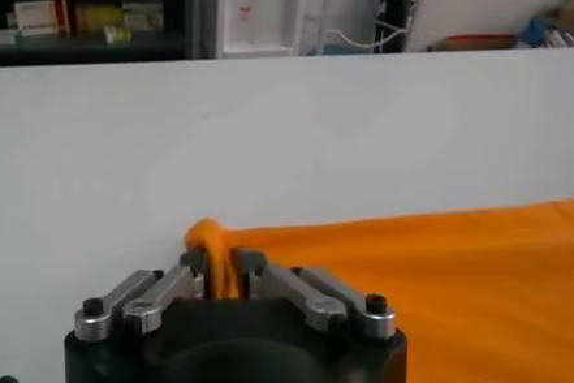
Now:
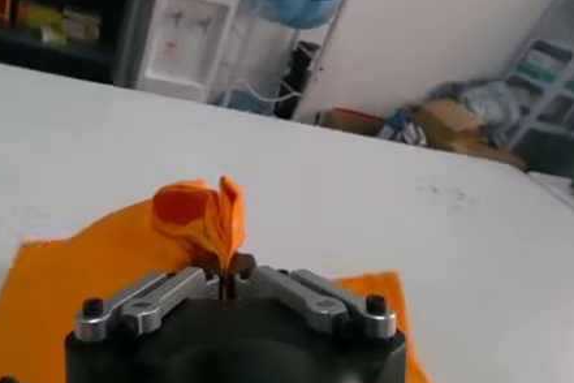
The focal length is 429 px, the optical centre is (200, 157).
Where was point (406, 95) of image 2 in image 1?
[539, 1]
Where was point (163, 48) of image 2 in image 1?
[237, 15]
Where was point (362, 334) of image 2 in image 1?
on the gripper
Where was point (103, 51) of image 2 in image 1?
[172, 37]
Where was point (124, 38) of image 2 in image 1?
[191, 17]
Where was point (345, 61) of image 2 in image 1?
out of view
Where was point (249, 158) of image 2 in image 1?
[444, 114]
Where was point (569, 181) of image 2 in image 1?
out of view
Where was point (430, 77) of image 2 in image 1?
out of view
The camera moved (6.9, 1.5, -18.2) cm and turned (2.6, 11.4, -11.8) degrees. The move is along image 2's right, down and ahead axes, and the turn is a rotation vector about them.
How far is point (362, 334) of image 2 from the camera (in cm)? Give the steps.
Same point in image 1: it moves with the camera, so can't triangulate
Depth by eye ≈ 15.5 cm
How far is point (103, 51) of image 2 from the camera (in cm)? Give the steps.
Same point in image 1: (172, 37)
Lens distortion: small
With the camera's turn undone = (172, 37) rotated by (-2.6, -11.4, 11.8) degrees = (109, 43)
Shift in y = 43 - 51 = -8 px, too small to triangulate
Depth by eye ≈ 171.9 cm
